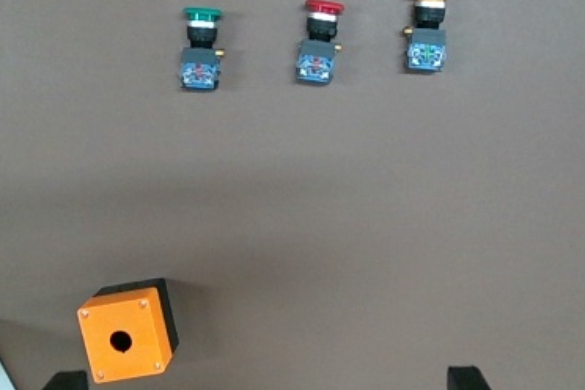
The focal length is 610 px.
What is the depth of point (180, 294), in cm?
64.6
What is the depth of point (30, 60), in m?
0.616
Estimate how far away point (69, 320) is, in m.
0.652
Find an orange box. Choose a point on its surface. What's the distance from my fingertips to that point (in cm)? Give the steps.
Where the fingertips would meet: at (268, 379), depth: about 16.4 cm
Orange box: at (128, 324), depth: about 58.6 cm
Forward = object depth - fingertip depth = 58.6 - 16.4 = 42.2 cm
Right of the fingertips: about -16.4 cm
Down from the fingertips: about 10.1 cm
Distance = sqrt(forward^2 + right^2 + down^2) = sqrt(42.2^2 + (-16.4)^2 + 10.1^2) = 46.4 cm
